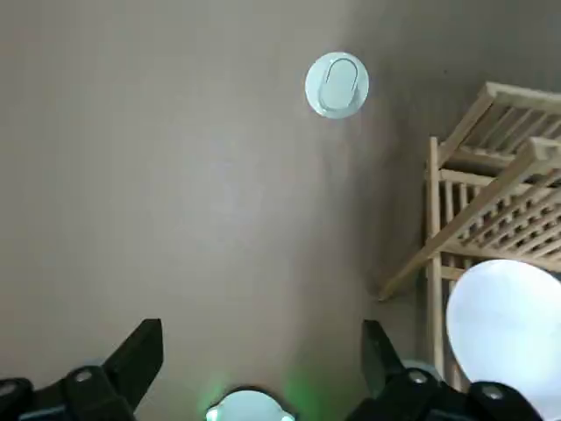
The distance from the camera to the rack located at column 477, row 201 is 36 cm.
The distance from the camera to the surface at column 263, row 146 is 57 cm.
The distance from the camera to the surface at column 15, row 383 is 9 cm.
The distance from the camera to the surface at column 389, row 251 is 62 cm.
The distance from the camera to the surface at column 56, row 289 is 68 cm.
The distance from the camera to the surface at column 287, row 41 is 52 cm.
